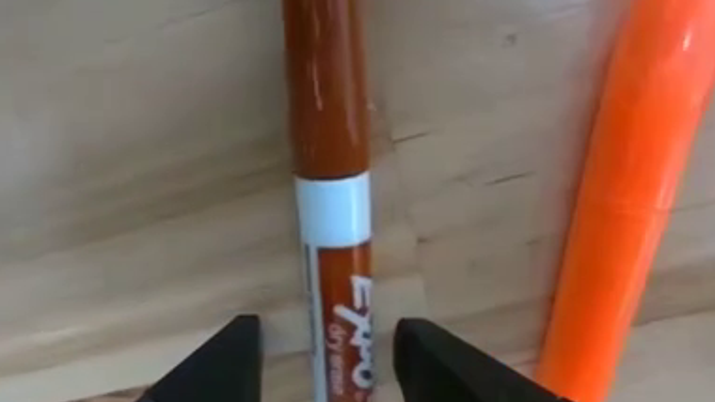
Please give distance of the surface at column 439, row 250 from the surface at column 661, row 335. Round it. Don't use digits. five centimetres
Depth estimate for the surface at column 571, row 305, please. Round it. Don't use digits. eleven centimetres
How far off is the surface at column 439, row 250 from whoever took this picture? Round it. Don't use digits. twelve centimetres
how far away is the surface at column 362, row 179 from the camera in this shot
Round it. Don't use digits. ten centimetres
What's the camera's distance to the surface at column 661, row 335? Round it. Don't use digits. twelve centimetres
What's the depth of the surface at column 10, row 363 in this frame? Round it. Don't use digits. twelve centimetres
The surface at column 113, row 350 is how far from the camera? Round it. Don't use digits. twelve centimetres
